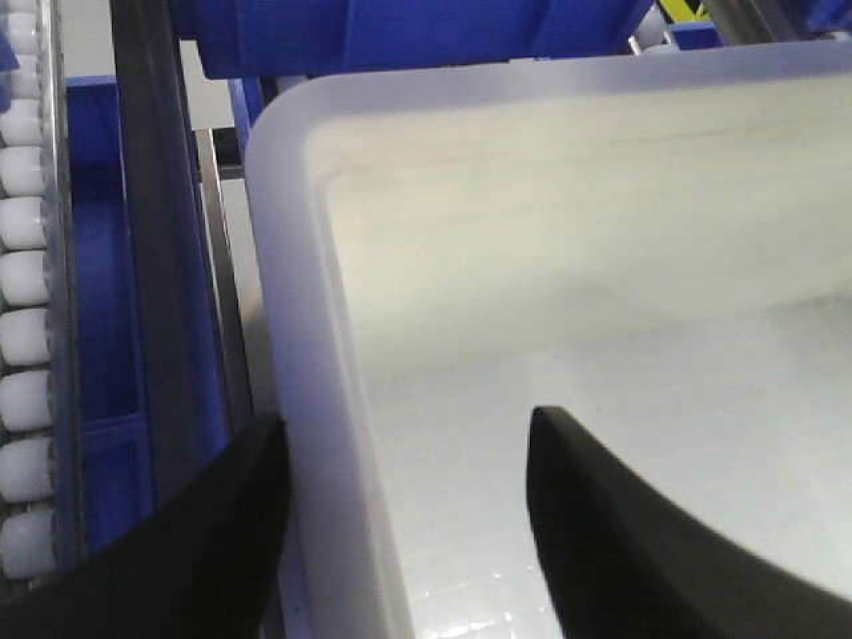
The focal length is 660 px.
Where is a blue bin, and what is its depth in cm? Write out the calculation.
Location: (249, 39)
Opposite edges: (197, 39), (626, 39)
Size in pixels = 626 - 197 = 429 px
True size ≈ 29.3 cm
Distance from the camera = focal length · true size / size in pixels = 660 · 29.3 / 429 = 45.1 cm
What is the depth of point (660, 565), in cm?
7.2
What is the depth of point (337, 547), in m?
0.120
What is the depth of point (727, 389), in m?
0.386
